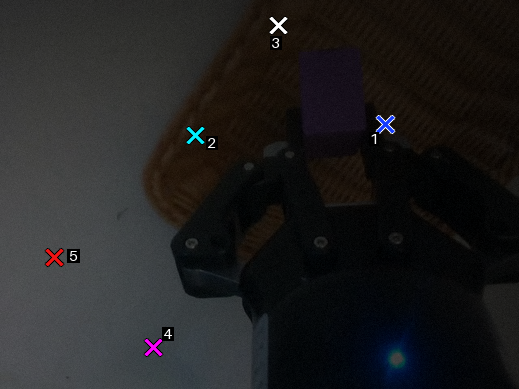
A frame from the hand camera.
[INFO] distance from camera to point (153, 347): 48.2 cm
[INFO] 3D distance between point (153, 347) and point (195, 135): 25.6 cm
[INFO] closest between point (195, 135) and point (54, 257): Point (195, 135)
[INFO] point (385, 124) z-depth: 34.2 cm
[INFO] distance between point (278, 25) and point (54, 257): 28.6 cm
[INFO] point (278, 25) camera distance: 28.6 cm
